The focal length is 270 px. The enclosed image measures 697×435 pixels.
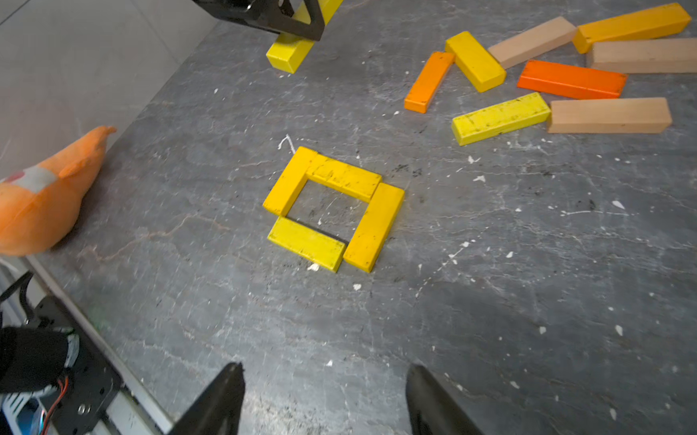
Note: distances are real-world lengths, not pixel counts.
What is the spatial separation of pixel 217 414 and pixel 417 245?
24.0 cm

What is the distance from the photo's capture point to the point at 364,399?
0.754ft

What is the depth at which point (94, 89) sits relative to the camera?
472mm

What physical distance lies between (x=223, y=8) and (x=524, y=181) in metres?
0.300

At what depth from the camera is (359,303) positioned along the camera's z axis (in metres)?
0.266

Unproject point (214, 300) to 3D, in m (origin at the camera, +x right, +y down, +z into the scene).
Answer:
(-0.155, 0.090, 0.296)

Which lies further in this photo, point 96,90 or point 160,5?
point 160,5

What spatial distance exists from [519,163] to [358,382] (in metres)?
0.260

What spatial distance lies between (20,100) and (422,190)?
64.1 cm

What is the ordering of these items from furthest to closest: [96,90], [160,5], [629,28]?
[160,5] → [96,90] → [629,28]

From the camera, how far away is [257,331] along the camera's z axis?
0.272 m

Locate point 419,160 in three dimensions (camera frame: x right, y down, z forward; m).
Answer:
(0.081, -0.062, 0.322)

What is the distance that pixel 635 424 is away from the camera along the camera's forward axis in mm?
198

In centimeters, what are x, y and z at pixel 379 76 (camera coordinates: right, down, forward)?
(4.4, -18.9, 39.6)

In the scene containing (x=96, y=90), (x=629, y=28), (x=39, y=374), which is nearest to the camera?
(x=39, y=374)

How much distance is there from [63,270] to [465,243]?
21.48 inches

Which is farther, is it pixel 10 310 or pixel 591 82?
pixel 10 310

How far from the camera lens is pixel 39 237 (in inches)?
13.64

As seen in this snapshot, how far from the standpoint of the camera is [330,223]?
12.17 inches

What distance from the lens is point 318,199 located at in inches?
12.86

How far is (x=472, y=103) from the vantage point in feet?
1.120

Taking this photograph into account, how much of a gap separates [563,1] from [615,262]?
338 millimetres

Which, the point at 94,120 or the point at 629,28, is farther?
the point at 94,120
